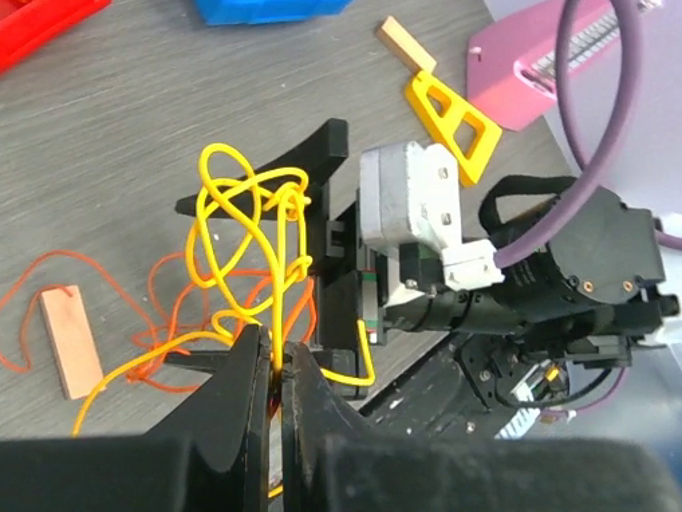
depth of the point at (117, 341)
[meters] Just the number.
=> 0.403
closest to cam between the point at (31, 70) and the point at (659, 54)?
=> point at (31, 70)
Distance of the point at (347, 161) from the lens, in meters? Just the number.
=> 0.573
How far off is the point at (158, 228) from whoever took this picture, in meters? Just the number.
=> 0.443
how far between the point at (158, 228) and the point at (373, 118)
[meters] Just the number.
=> 0.270
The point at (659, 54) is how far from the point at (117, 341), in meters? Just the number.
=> 0.686
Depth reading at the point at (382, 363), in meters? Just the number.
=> 0.537
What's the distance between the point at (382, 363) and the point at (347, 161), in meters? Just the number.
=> 0.198
